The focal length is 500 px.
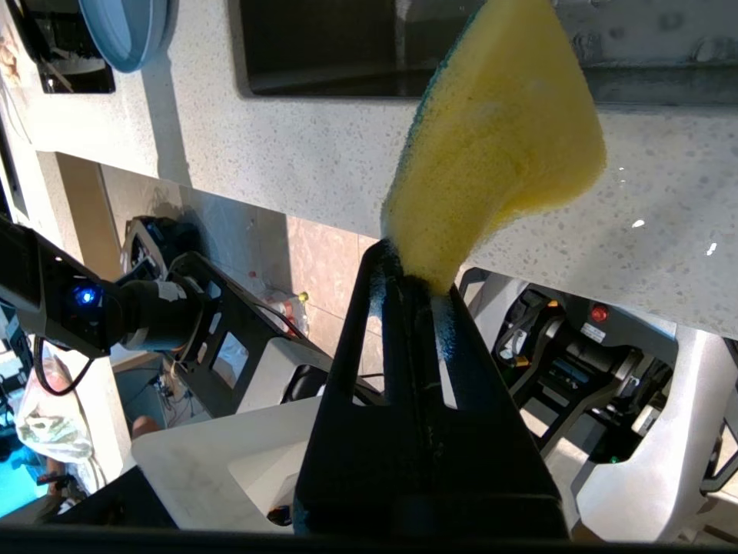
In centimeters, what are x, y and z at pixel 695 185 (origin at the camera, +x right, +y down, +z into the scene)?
(14.6, -4.1, 22.4)

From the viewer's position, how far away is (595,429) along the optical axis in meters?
1.08

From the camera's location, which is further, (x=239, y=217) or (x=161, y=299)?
(x=239, y=217)

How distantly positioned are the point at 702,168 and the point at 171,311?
1.775 feet

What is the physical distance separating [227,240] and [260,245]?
0.27 m

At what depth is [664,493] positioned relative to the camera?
898mm

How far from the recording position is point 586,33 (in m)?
0.42

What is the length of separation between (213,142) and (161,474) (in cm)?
33.5

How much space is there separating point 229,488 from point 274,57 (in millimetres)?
375

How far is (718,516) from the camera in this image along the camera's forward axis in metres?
1.10

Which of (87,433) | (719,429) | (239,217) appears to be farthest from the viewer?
(239,217)

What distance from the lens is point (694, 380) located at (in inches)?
32.13

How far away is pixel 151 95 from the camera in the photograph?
0.57 metres

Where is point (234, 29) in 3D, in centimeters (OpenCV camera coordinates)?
(-11.9, -21.9, 43.4)

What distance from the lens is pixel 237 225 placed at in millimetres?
2217

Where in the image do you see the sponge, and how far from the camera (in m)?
(496, 143), 0.132 m

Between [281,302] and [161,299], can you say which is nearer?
[161,299]

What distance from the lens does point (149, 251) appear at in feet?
7.85
